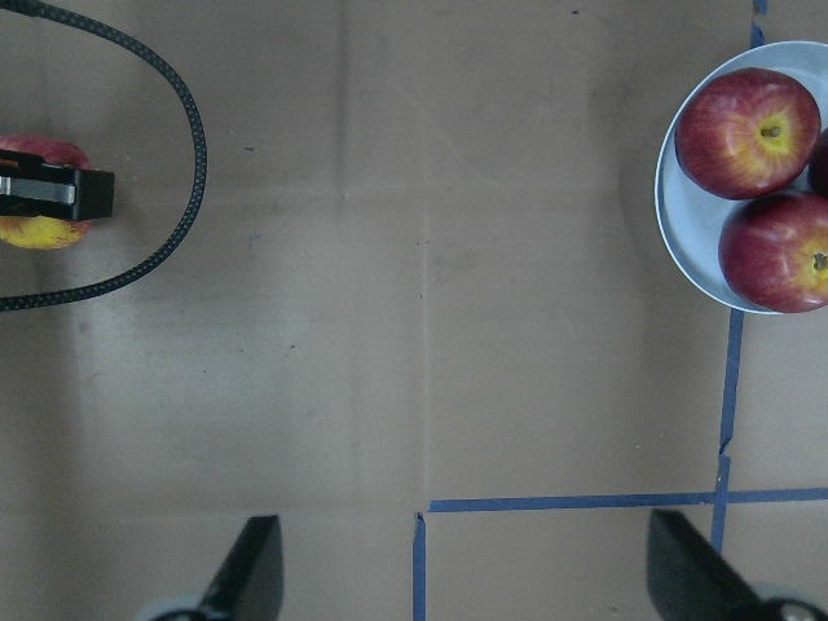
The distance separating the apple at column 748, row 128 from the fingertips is 312 mm.
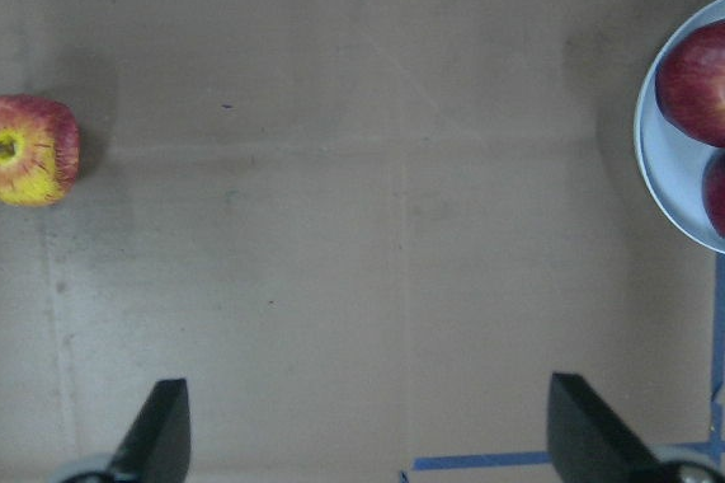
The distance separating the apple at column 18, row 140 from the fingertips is 284 mm.
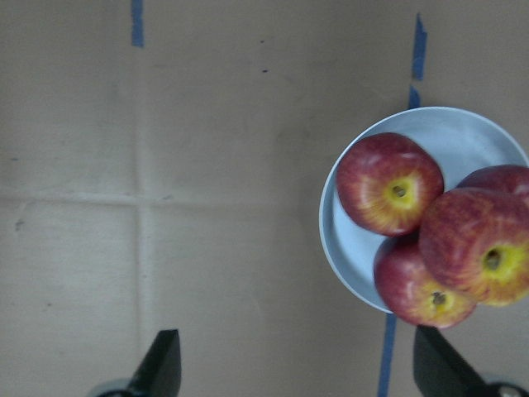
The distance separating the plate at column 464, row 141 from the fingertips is 248 mm.
